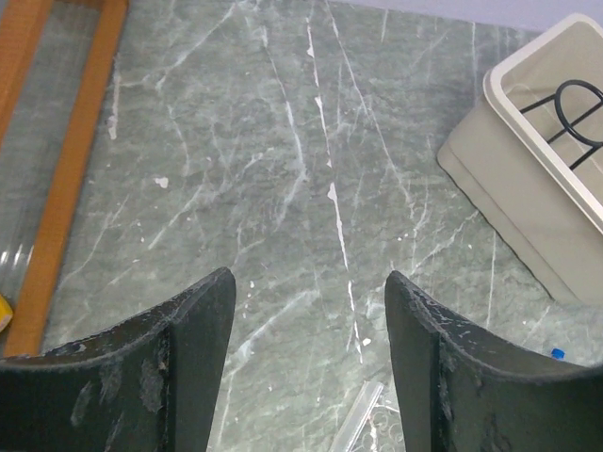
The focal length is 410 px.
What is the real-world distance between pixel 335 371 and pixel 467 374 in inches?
13.77

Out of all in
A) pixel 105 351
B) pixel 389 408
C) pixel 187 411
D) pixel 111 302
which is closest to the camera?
pixel 105 351

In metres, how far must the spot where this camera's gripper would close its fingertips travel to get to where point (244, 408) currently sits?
0.263

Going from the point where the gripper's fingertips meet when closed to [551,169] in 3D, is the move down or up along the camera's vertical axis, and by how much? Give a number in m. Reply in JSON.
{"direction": "up", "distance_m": 0.070}

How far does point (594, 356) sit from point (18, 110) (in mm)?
682

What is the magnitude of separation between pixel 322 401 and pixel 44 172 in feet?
1.099

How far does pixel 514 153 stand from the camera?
1.270ft

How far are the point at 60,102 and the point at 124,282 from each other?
0.637ft

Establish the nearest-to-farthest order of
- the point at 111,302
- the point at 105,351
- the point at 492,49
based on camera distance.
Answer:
the point at 105,351
the point at 111,302
the point at 492,49

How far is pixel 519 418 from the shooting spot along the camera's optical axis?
0.050 m

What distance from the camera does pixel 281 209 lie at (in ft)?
1.424

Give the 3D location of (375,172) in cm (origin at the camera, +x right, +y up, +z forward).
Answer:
(8.8, 6.3, 47.7)

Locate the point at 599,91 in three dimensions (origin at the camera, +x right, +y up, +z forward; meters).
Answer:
(0.332, 0.149, 0.429)

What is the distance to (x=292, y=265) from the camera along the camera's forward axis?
41.6 cm

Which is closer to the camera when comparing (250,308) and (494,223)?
(250,308)

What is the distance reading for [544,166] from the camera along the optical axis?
36.2 cm

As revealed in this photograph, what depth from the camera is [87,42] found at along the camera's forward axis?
1.447ft

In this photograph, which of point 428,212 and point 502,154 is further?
point 428,212

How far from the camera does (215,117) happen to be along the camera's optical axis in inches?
17.77

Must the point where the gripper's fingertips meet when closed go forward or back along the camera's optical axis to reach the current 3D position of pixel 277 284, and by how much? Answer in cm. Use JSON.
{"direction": "forward", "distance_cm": 25.7}

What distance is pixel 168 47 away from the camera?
46.7 centimetres

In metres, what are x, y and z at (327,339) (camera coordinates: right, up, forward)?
(0.026, -0.112, 0.400)

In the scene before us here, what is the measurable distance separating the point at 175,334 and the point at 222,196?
0.340 m

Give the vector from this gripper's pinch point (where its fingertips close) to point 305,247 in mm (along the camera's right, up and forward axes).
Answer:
(2, -4, 277)

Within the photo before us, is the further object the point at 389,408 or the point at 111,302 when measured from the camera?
the point at 389,408

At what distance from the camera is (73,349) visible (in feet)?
0.260

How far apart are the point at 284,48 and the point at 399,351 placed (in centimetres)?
46.8
